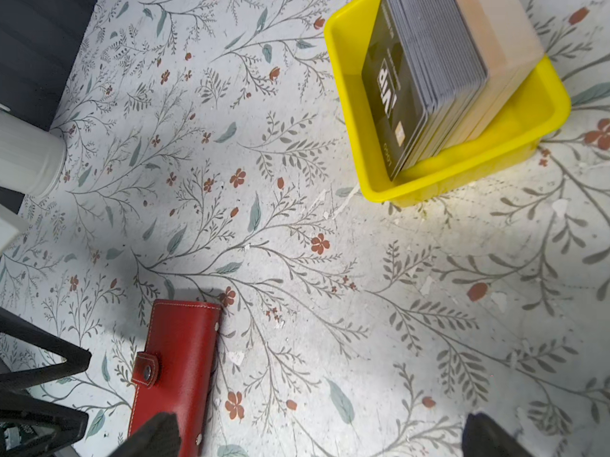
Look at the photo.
Q: Moving the red card holder at pixel (171,372) away from the photo's centre by pulling: which side is the puller on, right or left?
[A] right
[B] left
A: B
Q: Suppose someone pokes the red card holder at pixel (171,372) so it slides left in the picture; does it go toward the centre or away from the centre of the frame?
[A] away from the centre
[B] toward the centre
A: A
